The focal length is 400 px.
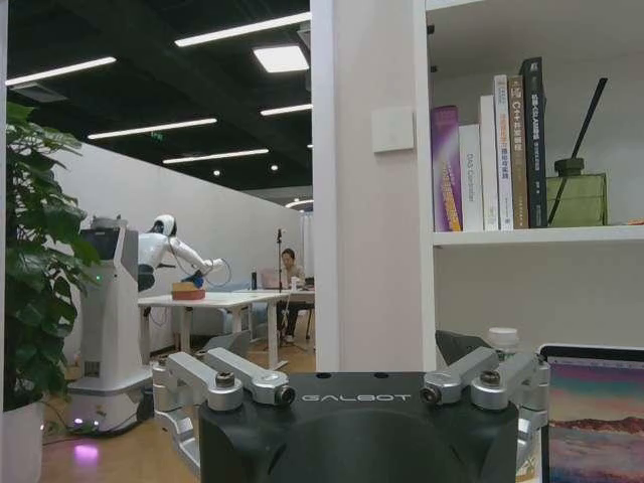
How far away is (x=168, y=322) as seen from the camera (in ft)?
14.43

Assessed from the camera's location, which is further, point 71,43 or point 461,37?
point 71,43

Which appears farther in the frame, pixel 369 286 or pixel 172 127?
pixel 172 127

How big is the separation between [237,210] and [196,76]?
1.94 m

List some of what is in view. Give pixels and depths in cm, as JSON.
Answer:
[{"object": "laptop", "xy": [594, 423], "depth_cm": 39.1}]

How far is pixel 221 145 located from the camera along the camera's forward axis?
23.815ft

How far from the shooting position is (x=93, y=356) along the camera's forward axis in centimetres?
240.3

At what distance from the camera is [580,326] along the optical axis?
702 mm

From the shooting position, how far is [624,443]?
384 mm

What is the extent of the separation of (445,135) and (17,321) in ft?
6.52

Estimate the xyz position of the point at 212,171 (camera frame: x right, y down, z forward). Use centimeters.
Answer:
(-207.4, -139.9, 740.8)

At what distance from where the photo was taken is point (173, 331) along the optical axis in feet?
14.65

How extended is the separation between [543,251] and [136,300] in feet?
8.19

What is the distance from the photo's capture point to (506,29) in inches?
24.18

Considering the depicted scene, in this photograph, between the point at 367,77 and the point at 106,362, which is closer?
the point at 367,77

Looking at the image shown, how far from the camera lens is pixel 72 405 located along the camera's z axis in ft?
7.73

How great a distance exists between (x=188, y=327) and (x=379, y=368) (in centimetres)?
347.9

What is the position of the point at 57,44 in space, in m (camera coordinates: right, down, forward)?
(-3.300, -2.503, 4.878)
